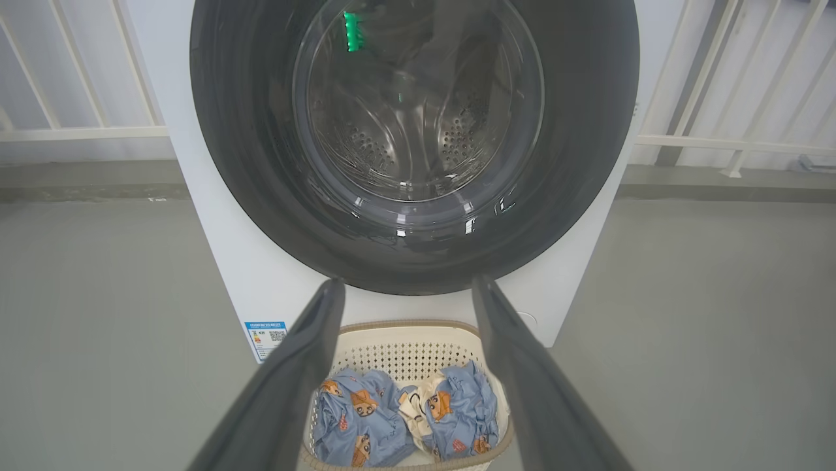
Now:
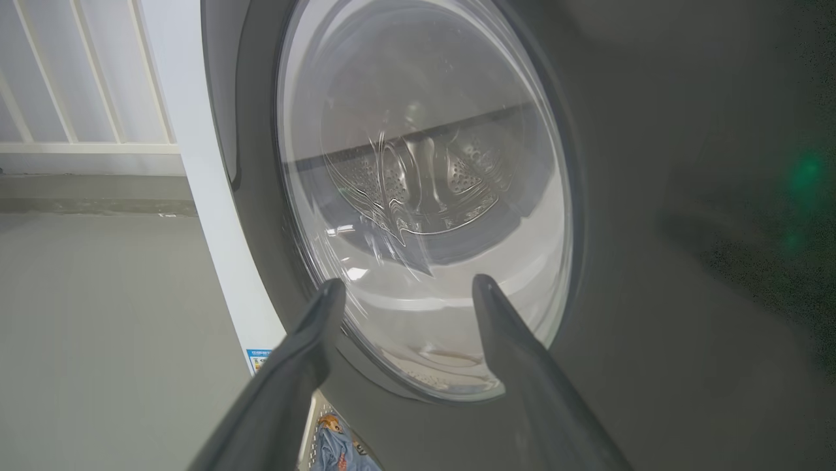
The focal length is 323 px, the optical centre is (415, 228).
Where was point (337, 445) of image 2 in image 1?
[337, 407]
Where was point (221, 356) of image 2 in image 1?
[221, 333]
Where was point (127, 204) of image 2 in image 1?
[115, 190]
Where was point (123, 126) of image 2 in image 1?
[105, 110]
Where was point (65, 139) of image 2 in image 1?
[47, 125]
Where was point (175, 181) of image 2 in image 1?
[163, 164]
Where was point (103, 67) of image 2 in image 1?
[81, 49]
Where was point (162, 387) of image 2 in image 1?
[165, 365]
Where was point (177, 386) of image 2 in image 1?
[180, 363]
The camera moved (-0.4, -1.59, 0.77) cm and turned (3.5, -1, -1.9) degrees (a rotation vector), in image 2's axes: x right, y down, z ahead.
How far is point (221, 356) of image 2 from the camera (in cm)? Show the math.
Match in image 1: (221, 333)
Lens distortion: small
Without the rotation = (221, 333) rotated by (-3.5, 1, 1.9) degrees = (221, 348)
Parallax in y = 348 − 356 = -8 px, too small to triangulate
Estimated depth ≈ 65.1 cm
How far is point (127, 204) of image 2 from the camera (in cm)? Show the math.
Match in image 1: (115, 190)
Lens distortion: too large to triangulate
Estimated depth ≈ 104.2 cm
